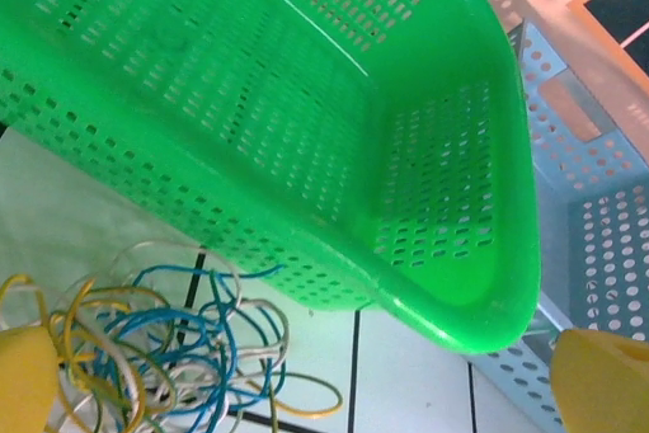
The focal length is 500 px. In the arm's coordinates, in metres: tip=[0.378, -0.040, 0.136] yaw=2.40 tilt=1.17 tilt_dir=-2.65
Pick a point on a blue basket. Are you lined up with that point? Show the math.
Blue basket: pixel (606, 259)
Where the gripper would land if it went straight down: (94, 417)
Error right in the picture ~ 0.403 m
Error up in the picture ~ 0.155 m
Picture right, in the arm's axes = (cos(yaw), sin(yaw)) = (cos(2.40), sin(2.40)) = (-0.737, 0.675)
Picture up, in the arm's axes = (-sin(yaw), cos(yaw)) = (-0.675, -0.737)
Move = error right * picture right + error up * picture up = 0.403 * (-0.737, 0.675) + 0.155 * (-0.675, -0.737) = (-0.402, 0.158) m
Goal = tip + move = (0.378, -0.040) + (-0.402, 0.158) = (-0.024, 0.118) m
Length of the move = sqrt((-0.402)**2 + 0.158**2) = 0.432 m
Lined up (within 0.02 m)? 0.432 >= 0.02, so no
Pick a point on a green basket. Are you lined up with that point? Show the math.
Green basket: pixel (250, 43)
Where the gripper would land if it went straight down: (94, 417)
Error right in the picture ~ 0.051 m
Error up in the picture ~ 0.218 m
Picture right, in the arm's axes = (cos(yaw), sin(yaw)) = (cos(2.40), sin(2.40)) = (-0.737, 0.675)
Picture up, in the arm's axes = (-sin(yaw), cos(yaw)) = (-0.675, -0.737)
Move = error right * picture right + error up * picture up = 0.051 * (-0.737, 0.675) + 0.218 * (-0.675, -0.737) = (-0.185, -0.126) m
Goal = tip + move = (0.378, -0.040) + (-0.185, -0.126) = (0.193, -0.166) m
Length of the move = sqrt((-0.185)**2 + (-0.126)**2) = 0.224 m
Lined up (within 0.02 m)? 0.224 >= 0.02, so no
